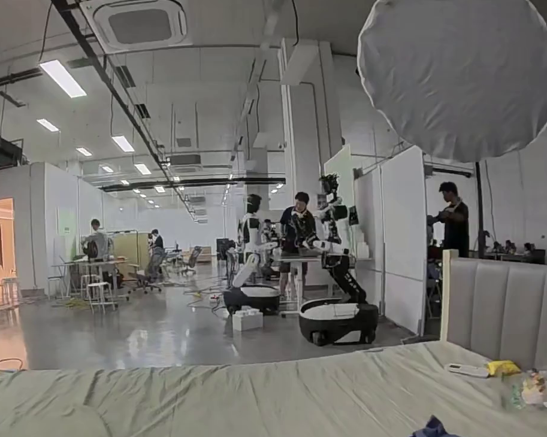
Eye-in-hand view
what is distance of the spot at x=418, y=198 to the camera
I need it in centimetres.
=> 295.1cm
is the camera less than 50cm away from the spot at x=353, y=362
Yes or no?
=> No
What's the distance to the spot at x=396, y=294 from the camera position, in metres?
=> 3.417m
